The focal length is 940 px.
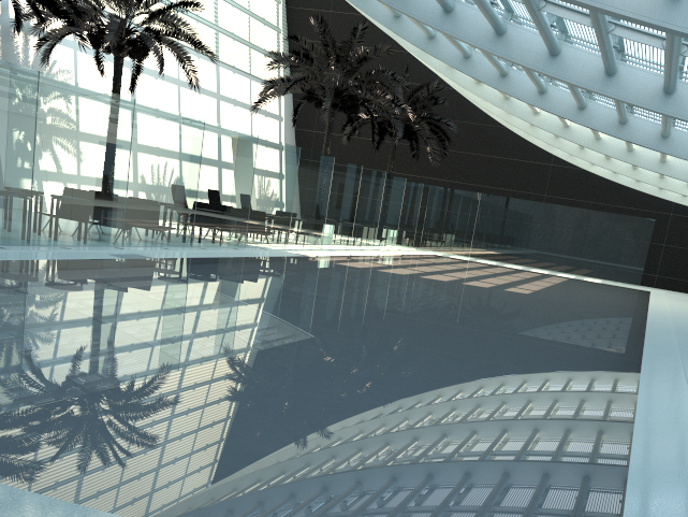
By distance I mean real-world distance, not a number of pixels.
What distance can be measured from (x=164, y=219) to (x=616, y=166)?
1903 centimetres

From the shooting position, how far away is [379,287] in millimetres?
18619

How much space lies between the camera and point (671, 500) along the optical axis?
5.71m

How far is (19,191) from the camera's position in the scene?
1514 cm

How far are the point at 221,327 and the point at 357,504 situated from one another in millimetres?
5683

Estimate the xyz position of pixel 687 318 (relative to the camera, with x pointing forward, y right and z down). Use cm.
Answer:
(2308, 842, 146)

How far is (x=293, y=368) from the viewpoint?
27.6 feet

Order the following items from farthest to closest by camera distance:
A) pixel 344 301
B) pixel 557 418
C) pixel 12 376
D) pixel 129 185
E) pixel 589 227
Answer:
1. pixel 589 227
2. pixel 129 185
3. pixel 344 301
4. pixel 557 418
5. pixel 12 376

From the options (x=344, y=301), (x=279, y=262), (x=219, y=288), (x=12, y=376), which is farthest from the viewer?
(x=279, y=262)

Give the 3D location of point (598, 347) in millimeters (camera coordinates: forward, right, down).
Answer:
(13958, 3793, 1309)

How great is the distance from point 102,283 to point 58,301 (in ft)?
7.26

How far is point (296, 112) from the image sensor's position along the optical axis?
32.7 meters

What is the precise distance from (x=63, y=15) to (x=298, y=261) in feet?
23.7

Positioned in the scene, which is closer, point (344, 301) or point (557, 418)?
point (557, 418)

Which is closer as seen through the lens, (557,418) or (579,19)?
(557,418)

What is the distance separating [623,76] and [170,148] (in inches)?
344

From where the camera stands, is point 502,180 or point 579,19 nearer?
point 579,19

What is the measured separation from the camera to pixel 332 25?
143 feet

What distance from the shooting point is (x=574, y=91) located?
19.6 meters

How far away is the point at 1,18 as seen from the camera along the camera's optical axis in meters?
24.9

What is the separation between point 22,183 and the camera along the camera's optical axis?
15.2 meters

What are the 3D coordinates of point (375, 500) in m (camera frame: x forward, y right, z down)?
(4.85, 0.17, 1.27)

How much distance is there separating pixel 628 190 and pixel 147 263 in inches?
1101
